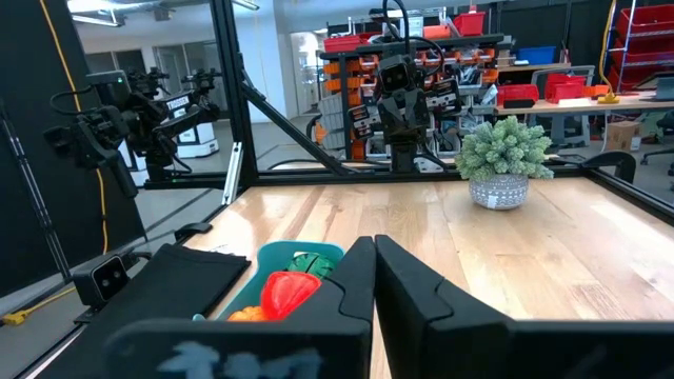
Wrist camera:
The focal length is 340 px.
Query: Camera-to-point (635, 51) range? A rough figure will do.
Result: 11 feet.
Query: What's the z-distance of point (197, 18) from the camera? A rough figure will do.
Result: 14 feet.
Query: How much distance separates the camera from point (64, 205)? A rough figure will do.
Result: 7 feet.
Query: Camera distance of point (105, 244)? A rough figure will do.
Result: 8 feet.
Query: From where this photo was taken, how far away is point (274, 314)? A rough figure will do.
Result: 1 foot.
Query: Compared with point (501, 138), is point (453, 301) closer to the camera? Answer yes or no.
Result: Yes.
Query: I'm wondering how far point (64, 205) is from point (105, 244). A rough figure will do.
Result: 1 foot.
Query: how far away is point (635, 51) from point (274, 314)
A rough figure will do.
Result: 15 feet.
